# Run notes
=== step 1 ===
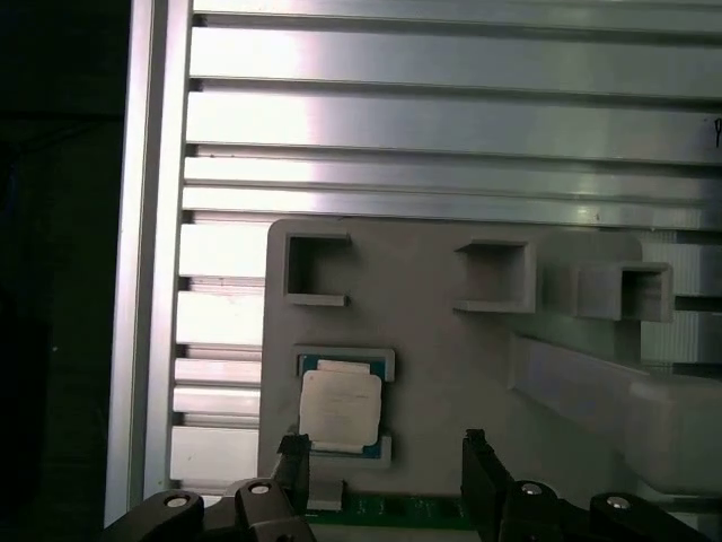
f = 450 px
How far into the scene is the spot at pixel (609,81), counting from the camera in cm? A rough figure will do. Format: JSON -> {"result_cm": 27}
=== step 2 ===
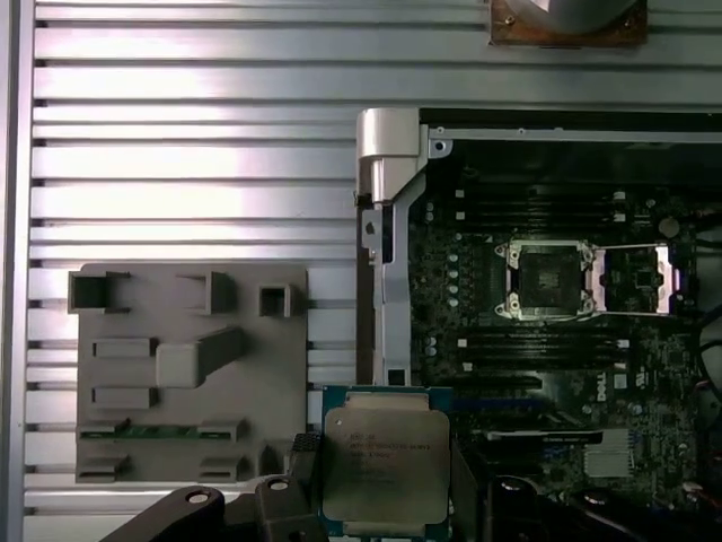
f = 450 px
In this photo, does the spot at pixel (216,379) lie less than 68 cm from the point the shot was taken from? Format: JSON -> {"result": true}
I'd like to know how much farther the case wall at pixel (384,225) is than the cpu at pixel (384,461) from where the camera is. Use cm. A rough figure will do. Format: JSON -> {"result_cm": 13}
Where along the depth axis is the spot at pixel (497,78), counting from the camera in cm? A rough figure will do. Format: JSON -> {"result_cm": 45}
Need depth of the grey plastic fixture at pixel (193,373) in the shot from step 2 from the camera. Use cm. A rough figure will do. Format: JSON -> {"result_cm": 29}
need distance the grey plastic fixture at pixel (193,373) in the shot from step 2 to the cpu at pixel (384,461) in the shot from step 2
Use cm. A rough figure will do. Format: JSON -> {"result_cm": 18}
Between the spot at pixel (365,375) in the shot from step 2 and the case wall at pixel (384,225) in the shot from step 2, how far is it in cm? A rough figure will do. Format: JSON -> {"result_cm": 18}
